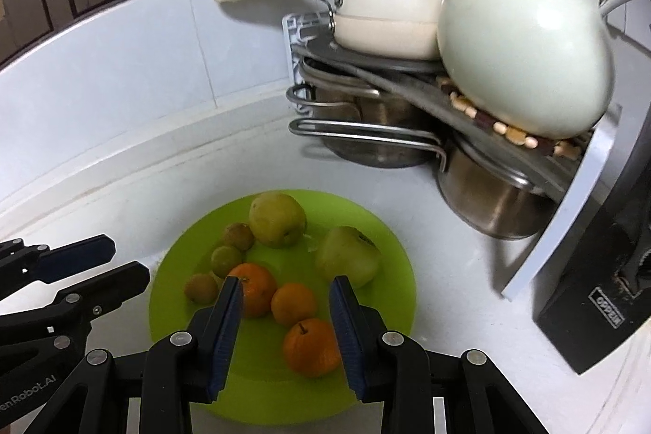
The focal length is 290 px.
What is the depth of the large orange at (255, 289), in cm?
21.8
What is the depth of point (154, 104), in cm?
37.5
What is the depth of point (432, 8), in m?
0.21
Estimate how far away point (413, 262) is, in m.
0.24
